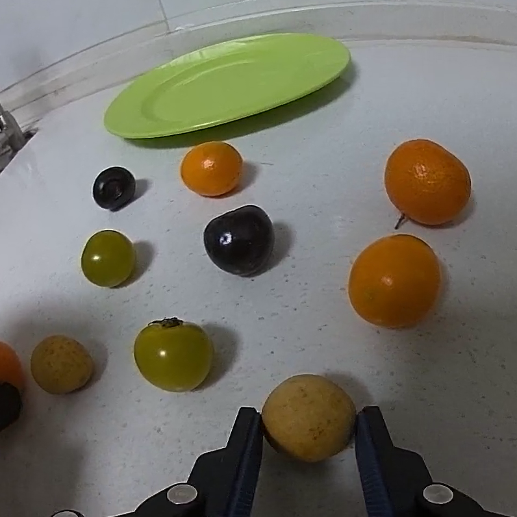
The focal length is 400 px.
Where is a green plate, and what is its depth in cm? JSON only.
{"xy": [236, 79], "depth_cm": 31.7}
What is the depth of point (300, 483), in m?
0.122
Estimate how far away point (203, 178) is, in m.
0.201
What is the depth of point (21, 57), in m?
0.366
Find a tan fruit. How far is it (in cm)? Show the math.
Pixel: (308, 416)
Edge pixels: (269, 396), (348, 439)
Apparent span = √((348 - 269)² + (439 - 396)²) = 90 px
Physical span ≈ 2.7 cm
Depth = focal length · physical span / apparent span = 400 · 2.7 / 90 = 12.0 cm
